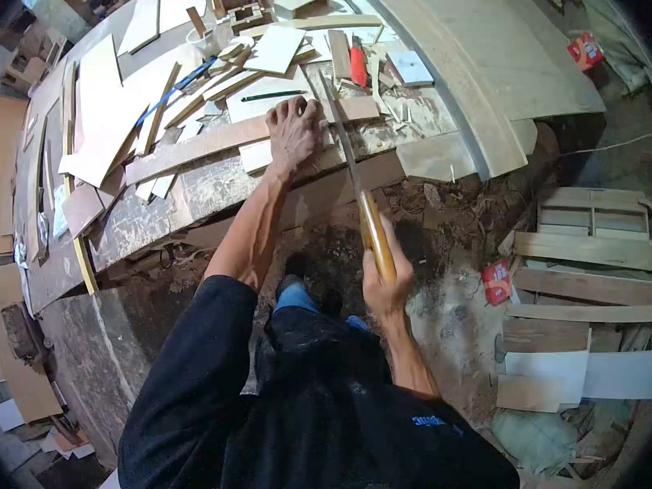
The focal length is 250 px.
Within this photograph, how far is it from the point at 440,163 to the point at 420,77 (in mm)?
217

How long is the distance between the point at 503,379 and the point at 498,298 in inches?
33.89

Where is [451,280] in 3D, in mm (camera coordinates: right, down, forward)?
(766, 216, 1377)

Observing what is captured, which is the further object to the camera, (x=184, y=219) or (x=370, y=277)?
(x=184, y=219)

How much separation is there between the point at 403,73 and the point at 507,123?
11.51 inches

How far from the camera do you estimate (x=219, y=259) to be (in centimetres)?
28.3

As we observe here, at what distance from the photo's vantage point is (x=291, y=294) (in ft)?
2.495

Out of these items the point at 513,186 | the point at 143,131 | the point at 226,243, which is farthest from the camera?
the point at 513,186

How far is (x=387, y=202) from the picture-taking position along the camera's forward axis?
1338 millimetres

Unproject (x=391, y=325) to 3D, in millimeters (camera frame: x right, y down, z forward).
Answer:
(95, 118, 344)

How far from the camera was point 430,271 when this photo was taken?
4.504 feet

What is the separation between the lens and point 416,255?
1.381 meters

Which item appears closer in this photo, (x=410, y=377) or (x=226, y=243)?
(x=226, y=243)

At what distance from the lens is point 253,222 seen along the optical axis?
1.043ft

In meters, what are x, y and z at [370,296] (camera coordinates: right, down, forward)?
(0.063, 0.072, 0.341)

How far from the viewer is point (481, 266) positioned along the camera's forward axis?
1.398m

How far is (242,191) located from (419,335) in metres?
1.364

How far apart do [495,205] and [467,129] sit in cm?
123.5

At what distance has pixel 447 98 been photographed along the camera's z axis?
0.457 m

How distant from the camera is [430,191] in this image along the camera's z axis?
4.431 feet

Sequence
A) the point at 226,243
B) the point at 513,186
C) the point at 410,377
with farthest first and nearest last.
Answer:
1. the point at 513,186
2. the point at 410,377
3. the point at 226,243

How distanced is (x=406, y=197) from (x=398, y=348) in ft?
3.753
